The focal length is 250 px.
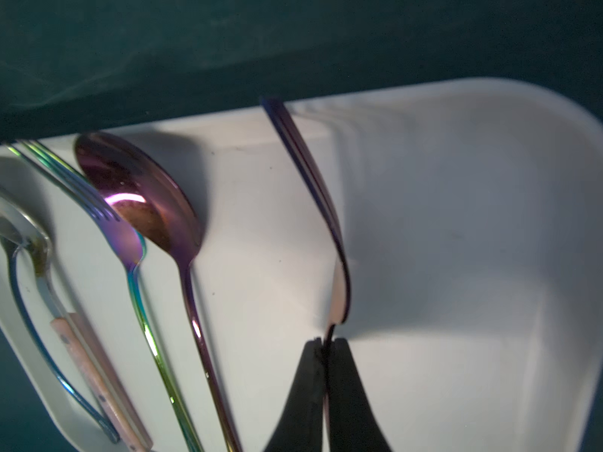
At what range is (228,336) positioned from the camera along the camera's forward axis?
0.126 meters

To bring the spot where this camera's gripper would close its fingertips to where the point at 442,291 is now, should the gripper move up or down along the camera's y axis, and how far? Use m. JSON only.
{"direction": "up", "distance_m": 0.029}

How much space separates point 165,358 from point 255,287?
0.084 meters

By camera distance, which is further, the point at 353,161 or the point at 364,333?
the point at 364,333

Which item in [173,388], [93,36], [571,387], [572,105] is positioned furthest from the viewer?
[173,388]

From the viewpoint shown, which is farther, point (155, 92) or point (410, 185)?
point (155, 92)

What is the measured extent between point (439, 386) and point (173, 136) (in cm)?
13.3

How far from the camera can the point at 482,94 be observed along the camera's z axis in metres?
0.061

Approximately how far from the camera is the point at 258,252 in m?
0.102

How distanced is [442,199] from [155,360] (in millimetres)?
165

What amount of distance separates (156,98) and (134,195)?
0.116ft

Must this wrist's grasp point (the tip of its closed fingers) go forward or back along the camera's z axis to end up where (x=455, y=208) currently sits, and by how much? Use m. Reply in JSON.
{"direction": "back", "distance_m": 0.023}

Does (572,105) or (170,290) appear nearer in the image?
(572,105)

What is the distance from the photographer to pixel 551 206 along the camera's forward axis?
0.064 meters

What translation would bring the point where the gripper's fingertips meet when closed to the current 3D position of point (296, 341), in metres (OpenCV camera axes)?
(-0.009, -0.002, 0.016)

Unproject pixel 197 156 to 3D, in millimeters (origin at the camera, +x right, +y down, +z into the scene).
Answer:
(-38, -24, 96)

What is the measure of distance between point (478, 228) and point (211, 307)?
0.369 feet

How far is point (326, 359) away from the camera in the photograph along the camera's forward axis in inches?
3.61

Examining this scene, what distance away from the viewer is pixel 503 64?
0.059 meters

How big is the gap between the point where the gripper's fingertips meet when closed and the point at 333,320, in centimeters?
1.6

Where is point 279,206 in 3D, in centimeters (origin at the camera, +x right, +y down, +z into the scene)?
(-0.8, -0.7, 9.2)

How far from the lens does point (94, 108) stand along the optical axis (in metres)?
0.109

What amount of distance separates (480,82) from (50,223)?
197mm

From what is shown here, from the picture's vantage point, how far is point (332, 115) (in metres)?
0.076

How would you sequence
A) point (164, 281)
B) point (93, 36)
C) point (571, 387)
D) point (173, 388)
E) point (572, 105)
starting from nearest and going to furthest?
point (572, 105), point (571, 387), point (93, 36), point (164, 281), point (173, 388)

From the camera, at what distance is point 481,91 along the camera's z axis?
0.201ft

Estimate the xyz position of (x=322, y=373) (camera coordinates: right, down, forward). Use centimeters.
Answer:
(0.7, 4.2, 7.8)
